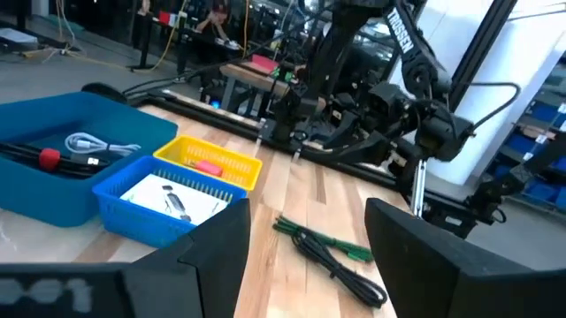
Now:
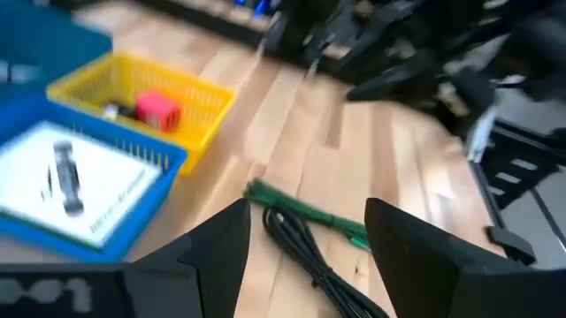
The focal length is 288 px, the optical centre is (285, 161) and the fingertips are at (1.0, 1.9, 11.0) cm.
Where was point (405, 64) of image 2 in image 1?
[367, 139]
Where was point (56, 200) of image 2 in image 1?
[174, 214]
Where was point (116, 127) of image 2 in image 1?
[199, 175]
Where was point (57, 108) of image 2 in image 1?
[161, 162]
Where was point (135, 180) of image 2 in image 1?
[214, 207]
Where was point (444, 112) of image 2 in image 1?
[393, 166]
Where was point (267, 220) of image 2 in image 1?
[295, 239]
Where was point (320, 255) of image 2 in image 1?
[333, 257]
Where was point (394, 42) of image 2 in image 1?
[358, 130]
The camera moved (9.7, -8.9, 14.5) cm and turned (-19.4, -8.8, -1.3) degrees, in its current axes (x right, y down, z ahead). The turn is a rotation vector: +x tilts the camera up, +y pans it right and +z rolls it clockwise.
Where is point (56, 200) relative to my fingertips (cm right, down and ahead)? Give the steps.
Same point in image 1: (174, 214)
Lens distortion: small
Without the rotation = (174, 214) rotated by (19.4, 8.8, 1.3) degrees = (223, 113)
Shift in x = 223 - 56 = 167 px
Pixels from centre = 223 - 285 = -62 px
Depth = (focal length * move right - pixels from centre * move ahead) / shift = (288 * 9.7 - (-62) * 14.5) / 167 = (2793.6 - (-899)) / 167 = 3692.6 / 167 = 22.1 cm
Right of the camera ≈ -17.9 cm
Down from the camera ≈ 3.1 cm
Offset = (right, down, depth) - fingertips = (-17.9, 3.1, 22.1) - (1.0, 1.9, 11.0) = (-18.9, 1.2, 11.1) cm
Between the fingers? no
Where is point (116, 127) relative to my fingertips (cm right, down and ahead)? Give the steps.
Same point in image 1: (199, 175)
Lens distortion: small
Without the rotation = (199, 175) rotated by (19.4, 8.8, 1.3) degrees = (244, 75)
Shift in x = 244 - 116 = 128 px
Pixels from centre = 244 - 285 = -41 px
Depth = (focal length * move right - pixels from centre * move ahead) / shift = (288 * 9.7 - (-41) * 14.5) / 128 = (2793.6 - (-594.5)) / 128 = 3388.1 / 128 = 26.5 cm
Right of the camera ≈ -15.8 cm
Down from the camera ≈ -3.2 cm
Offset = (right, down, depth) - fingertips = (-15.8, -3.2, 26.5) - (1.0, 1.9, 11.0) = (-16.8, -5.1, 15.5) cm
Between the fingers? no
